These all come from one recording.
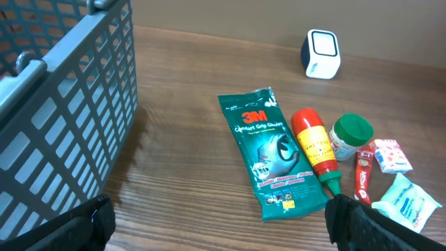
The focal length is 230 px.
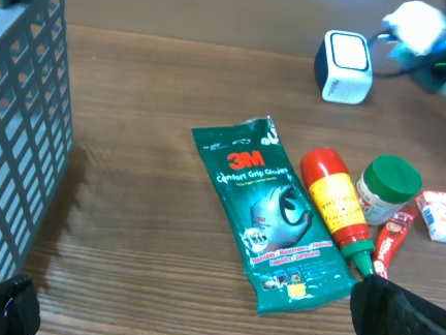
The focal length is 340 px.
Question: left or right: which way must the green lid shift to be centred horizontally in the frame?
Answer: Left.

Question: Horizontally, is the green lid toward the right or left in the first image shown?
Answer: Right.

